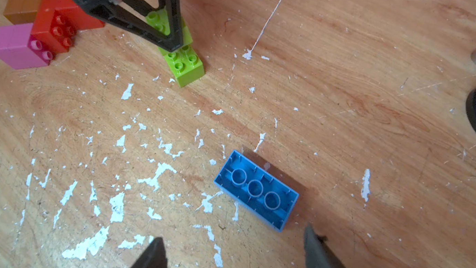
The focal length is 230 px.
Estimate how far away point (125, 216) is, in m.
0.211
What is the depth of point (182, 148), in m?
0.243
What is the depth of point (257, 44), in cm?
31.3
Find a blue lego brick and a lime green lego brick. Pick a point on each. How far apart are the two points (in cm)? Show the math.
Blue lego brick: at (250, 185), depth ≈ 21.8 cm
Lime green lego brick: at (184, 62), depth ≈ 26.3 cm
Gap across the image ≈ 13.9 cm
Depth gap = 26.3 − 21.8 = 4.5 cm
Total distance = √(gap across the image² + depth gap²) = √(13.9² + 4.5²) = 14.6 cm
